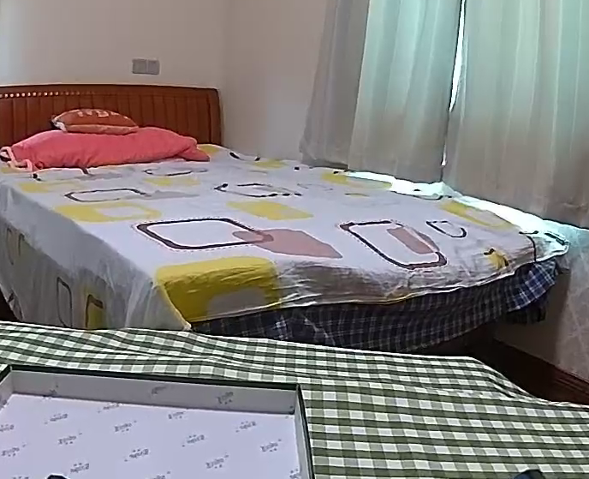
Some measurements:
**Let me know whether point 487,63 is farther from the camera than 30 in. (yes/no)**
yes

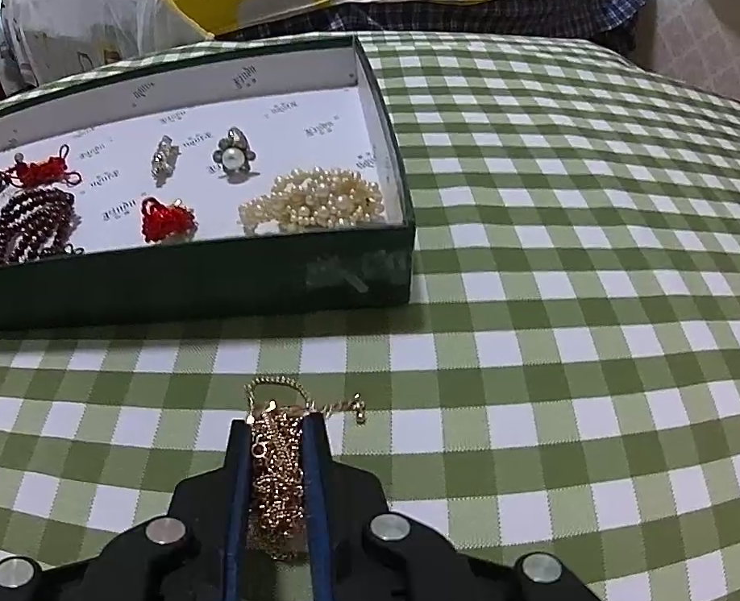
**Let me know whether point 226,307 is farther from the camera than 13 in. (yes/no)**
no

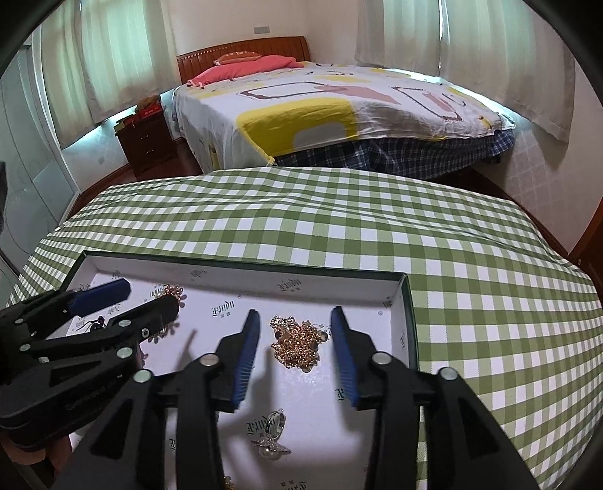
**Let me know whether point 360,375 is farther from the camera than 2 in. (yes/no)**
yes

